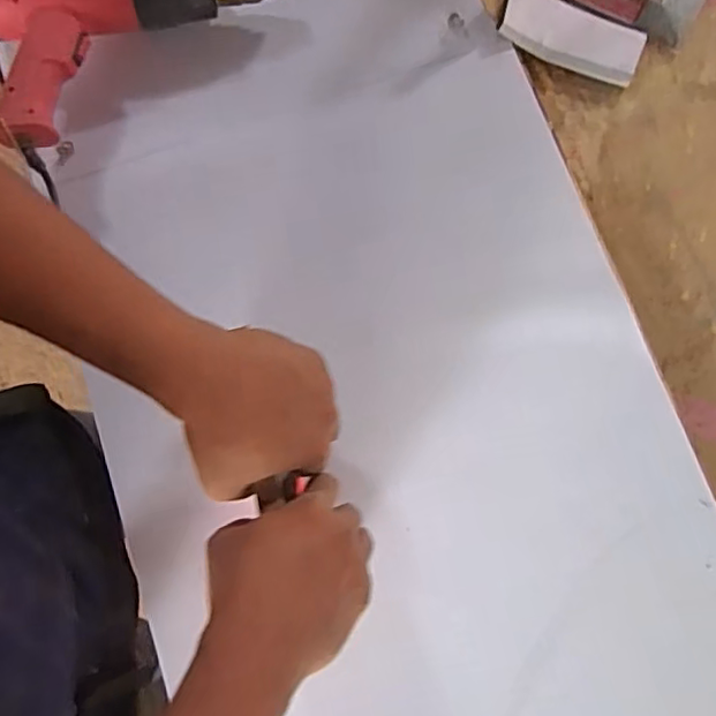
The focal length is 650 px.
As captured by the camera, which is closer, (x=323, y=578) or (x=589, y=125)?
(x=323, y=578)

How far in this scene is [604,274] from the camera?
0.576 meters

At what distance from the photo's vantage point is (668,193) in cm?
61.9

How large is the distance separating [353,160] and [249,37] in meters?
0.162

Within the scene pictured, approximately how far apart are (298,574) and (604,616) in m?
0.305

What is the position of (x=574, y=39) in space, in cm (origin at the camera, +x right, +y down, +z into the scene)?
(21.0, -31.1, 62.3)

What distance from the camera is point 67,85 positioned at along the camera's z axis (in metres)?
0.578

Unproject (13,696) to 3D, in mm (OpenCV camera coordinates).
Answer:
(-178, 173, 341)

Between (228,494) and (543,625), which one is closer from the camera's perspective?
(228,494)

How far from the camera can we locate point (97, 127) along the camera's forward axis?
0.590 meters

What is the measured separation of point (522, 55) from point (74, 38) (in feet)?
1.357

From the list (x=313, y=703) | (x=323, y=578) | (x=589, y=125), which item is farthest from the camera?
(x=589, y=125)

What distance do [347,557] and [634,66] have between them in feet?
1.759

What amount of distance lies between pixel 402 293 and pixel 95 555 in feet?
1.148

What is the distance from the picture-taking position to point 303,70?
603mm

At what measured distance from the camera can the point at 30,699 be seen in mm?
363

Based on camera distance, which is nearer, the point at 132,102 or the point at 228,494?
the point at 228,494

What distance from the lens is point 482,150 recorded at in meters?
0.583

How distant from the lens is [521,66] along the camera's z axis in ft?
1.986

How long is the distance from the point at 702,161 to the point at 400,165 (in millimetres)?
292

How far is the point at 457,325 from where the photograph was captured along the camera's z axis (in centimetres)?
58.4

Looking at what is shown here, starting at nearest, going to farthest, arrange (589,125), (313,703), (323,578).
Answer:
(323,578) → (313,703) → (589,125)

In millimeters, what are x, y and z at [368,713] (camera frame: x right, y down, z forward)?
(7, 291, 561)
